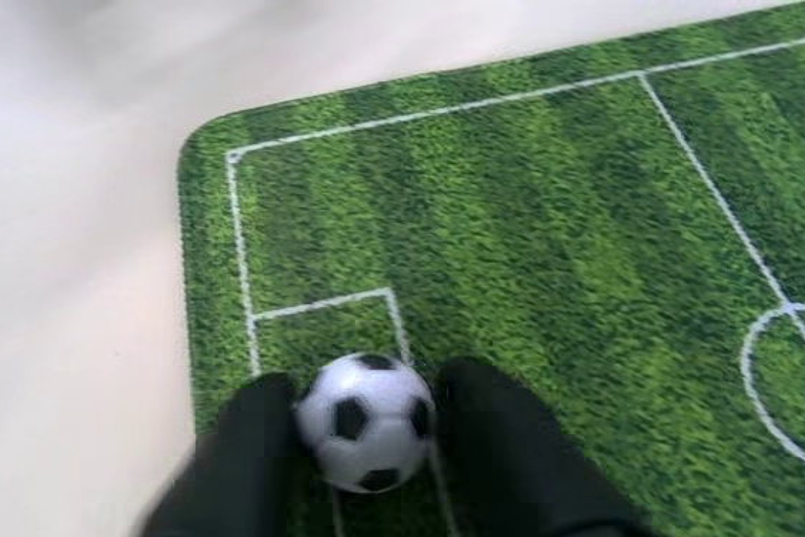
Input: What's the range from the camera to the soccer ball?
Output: About 8.2 cm.
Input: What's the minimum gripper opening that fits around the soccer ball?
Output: About 2.0 cm.
